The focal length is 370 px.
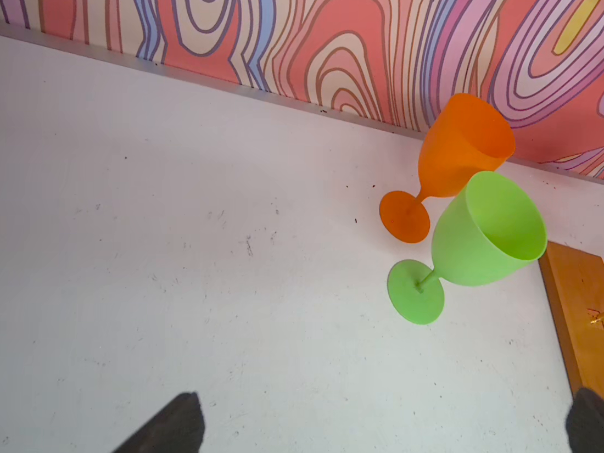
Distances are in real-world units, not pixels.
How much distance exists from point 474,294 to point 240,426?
29.9cm

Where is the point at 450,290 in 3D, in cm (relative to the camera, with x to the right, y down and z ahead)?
(18.7, 7.5, 43.6)

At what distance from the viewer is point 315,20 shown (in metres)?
0.463

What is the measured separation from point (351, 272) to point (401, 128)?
11.13 inches

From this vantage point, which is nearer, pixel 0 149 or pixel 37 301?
pixel 37 301

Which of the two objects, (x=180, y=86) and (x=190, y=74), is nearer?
(x=180, y=86)

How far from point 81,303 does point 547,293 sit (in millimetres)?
537

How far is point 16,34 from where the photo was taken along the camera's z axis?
1.595 ft

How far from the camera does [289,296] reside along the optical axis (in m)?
0.389

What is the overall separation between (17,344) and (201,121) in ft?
0.854

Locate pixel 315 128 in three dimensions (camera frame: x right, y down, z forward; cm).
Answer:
(2.4, -12.9, 51.5)

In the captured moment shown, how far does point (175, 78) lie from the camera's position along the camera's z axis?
50.3 cm

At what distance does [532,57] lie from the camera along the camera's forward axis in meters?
0.480

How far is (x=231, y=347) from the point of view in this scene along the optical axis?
0.355 metres

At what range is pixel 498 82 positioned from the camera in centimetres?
51.8

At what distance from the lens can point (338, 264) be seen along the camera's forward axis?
42.0 centimetres

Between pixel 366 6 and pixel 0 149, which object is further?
pixel 366 6

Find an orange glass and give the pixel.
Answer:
(461,150)
